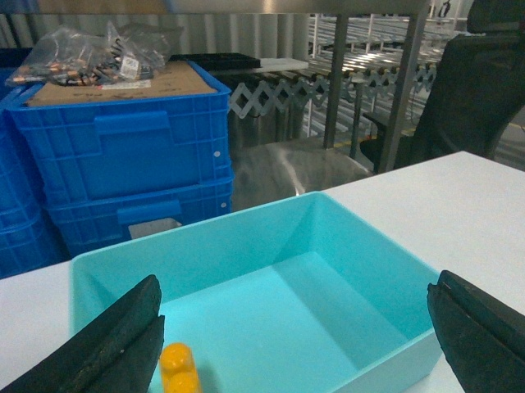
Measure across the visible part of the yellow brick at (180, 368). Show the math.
True size ≈ 3.0 cm
Edge pixels: (160, 371), (195, 366)
Apparent size = √((195 − 160)² + (371 − 366)²) = 35 px
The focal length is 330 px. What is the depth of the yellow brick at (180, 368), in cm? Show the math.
Distance from the camera = focal length × true size ÷ apparent size = 330 × 3.0 ÷ 35 = 28.3 cm
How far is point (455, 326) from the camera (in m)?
0.09
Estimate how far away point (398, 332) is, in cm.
37.9
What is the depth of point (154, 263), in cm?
38.3
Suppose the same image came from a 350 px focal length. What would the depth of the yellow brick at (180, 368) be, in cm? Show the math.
Distance from the camera = focal length × true size ÷ apparent size = 350 × 3.0 ÷ 35 = 30.0 cm
